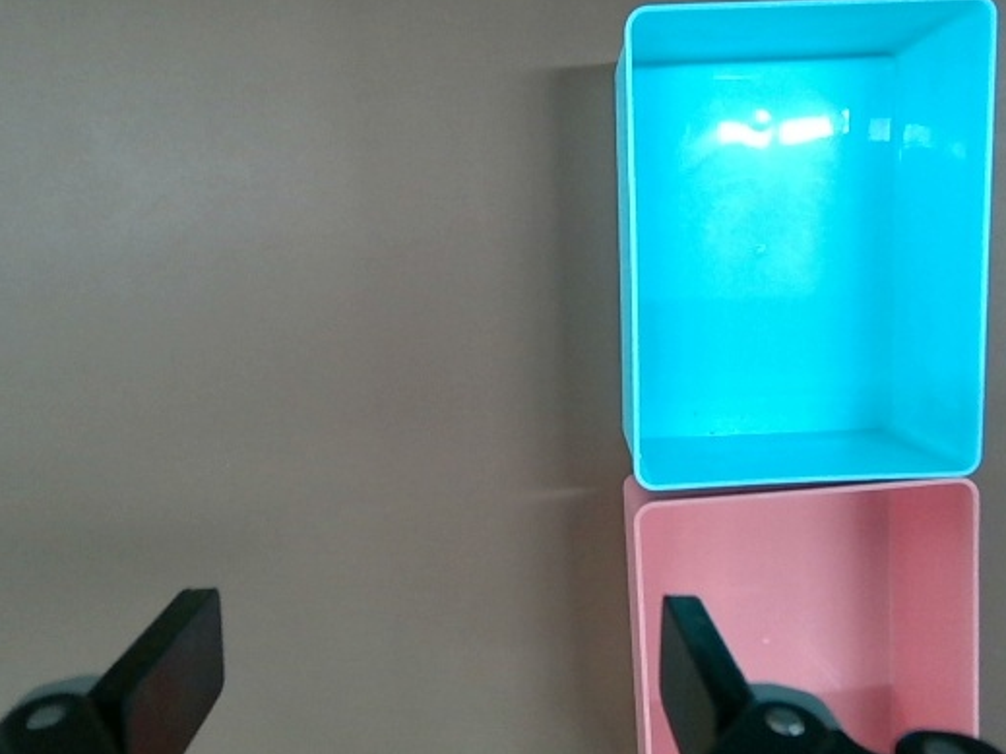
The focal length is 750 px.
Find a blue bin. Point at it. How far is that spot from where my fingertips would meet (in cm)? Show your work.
Where the fingertips would meet: at (447, 611), depth ≈ 16.4 cm
Blue bin: at (805, 140), depth ≈ 58.5 cm
Ahead = object depth − fingertip depth = 58.5 − 16.4 = 42.1 cm
Right of the fingertips ≈ 25.3 cm
Down from the fingertips ≈ -21.5 cm
Total distance = √(ahead² + right² + down²) = √(42.1² + 25.3² + (-21.5)²) = 53.6 cm
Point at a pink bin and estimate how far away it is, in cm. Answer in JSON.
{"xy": [838, 592], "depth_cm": 62.4}
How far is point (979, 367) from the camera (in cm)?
50.1
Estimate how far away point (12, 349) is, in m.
0.600
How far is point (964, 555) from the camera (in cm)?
53.2
